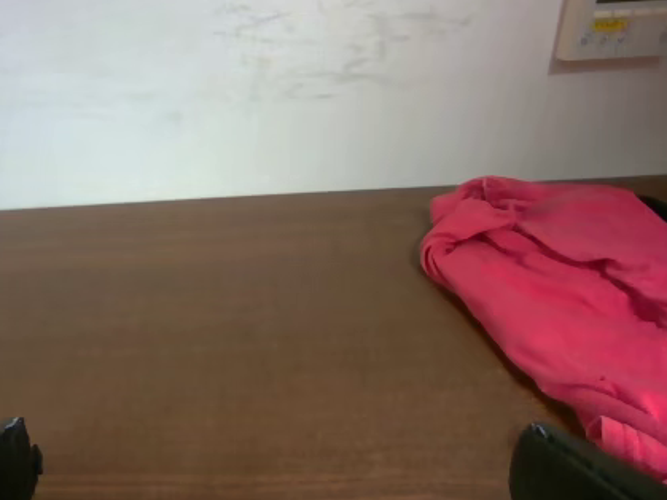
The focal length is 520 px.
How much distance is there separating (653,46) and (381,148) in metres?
0.303

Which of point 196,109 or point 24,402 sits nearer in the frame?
point 24,402

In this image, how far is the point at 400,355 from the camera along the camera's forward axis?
0.375m

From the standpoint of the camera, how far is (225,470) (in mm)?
284

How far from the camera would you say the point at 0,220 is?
21.92 inches

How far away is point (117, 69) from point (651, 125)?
0.609m

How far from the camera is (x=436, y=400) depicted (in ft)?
1.109

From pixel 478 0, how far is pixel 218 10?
0.265 meters

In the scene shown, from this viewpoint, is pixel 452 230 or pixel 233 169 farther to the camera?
pixel 233 169

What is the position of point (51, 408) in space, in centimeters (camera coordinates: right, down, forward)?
(-18.5, 10.4, 31.8)

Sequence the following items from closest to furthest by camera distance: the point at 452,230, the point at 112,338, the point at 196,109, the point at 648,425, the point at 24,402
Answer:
the point at 648,425, the point at 24,402, the point at 112,338, the point at 452,230, the point at 196,109

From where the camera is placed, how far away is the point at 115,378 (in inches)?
13.60

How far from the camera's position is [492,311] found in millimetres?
389

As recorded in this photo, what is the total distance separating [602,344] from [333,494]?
0.203 m

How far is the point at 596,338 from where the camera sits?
360mm

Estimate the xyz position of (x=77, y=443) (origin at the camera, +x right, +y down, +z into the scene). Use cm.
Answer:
(-15.5, 11.8, 29.5)

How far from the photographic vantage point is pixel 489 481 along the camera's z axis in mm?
288

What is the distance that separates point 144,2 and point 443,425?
474 mm

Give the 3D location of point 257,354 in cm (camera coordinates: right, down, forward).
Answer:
(-5.6, 7.6, 37.2)

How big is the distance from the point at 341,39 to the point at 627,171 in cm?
38.8

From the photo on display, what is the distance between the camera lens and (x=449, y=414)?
329 mm

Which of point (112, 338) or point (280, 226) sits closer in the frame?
point (112, 338)

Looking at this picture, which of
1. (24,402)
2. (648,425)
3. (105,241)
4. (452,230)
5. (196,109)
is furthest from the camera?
(196,109)
